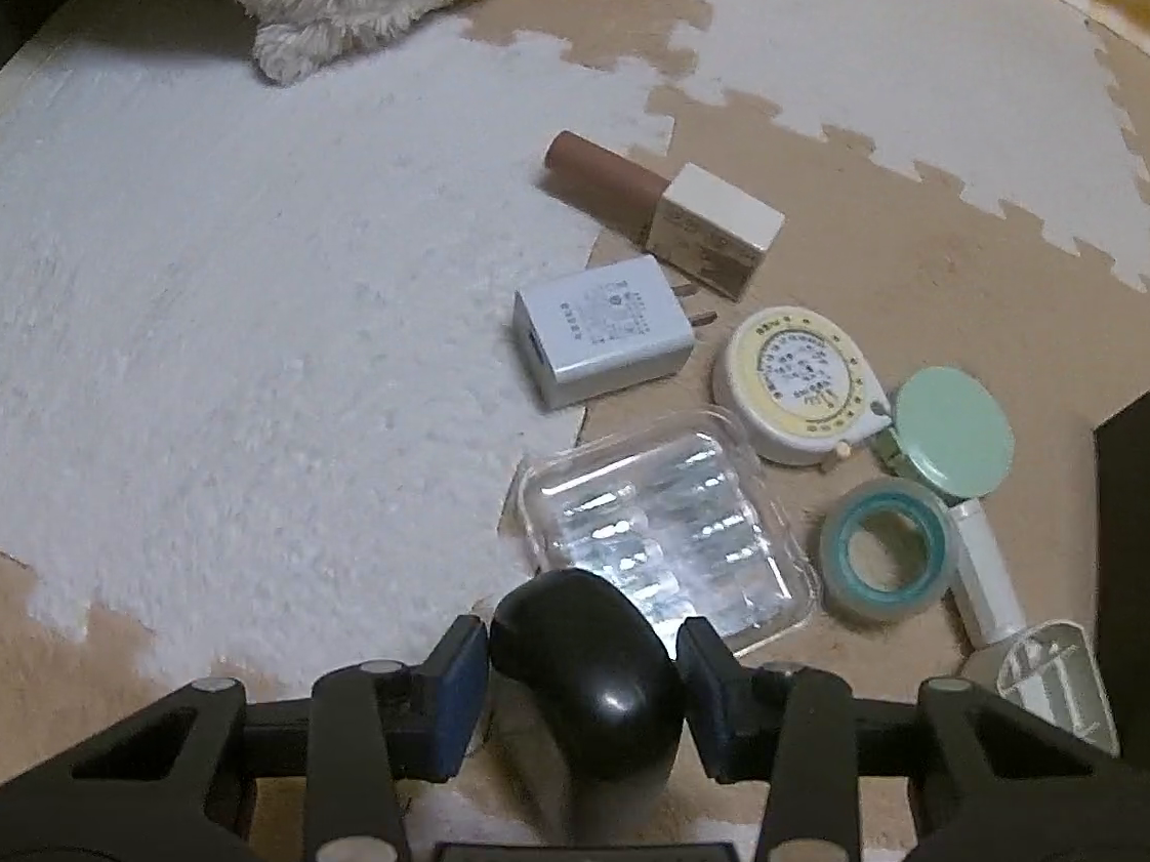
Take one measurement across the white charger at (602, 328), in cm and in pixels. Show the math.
True span ~ 3.8 cm
Edge pixels: (584, 271), (621, 389)
Apparent span = sqrt((621 - 584)**2 + (389 - 271)**2) = 124 px
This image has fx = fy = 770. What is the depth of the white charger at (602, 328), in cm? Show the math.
Depth = focal length * true span / apparent span = 770 * 3.8 / 124 = 23.6 cm
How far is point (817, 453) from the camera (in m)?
0.229
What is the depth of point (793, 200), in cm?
28.6
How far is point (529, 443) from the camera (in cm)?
23.3
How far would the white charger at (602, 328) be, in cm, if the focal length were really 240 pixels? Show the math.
Depth = focal length * true span / apparent span = 240 * 3.8 / 124 = 7.4 cm
